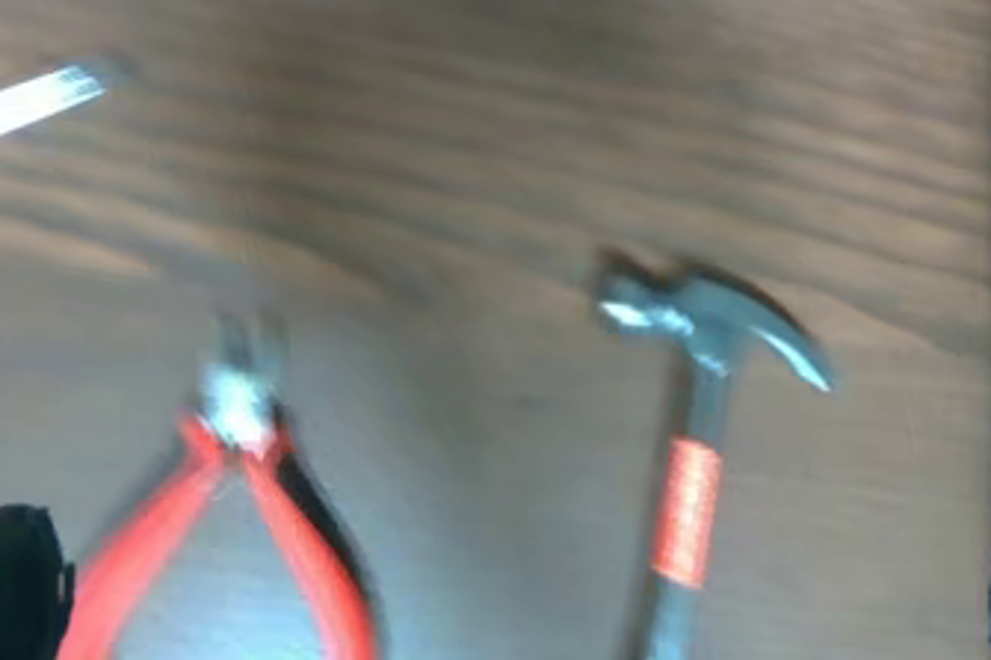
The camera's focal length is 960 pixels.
Horizontally, the gripper falls on this side of the pliers at (235, 421) in the photo: right
From the camera's view, relative to the hammer at (699, 312), the pliers at (235, 421) is on the left.
The answer for where the pliers at (235, 421) is vertically in the image relative to the hammer at (699, 312) is down.
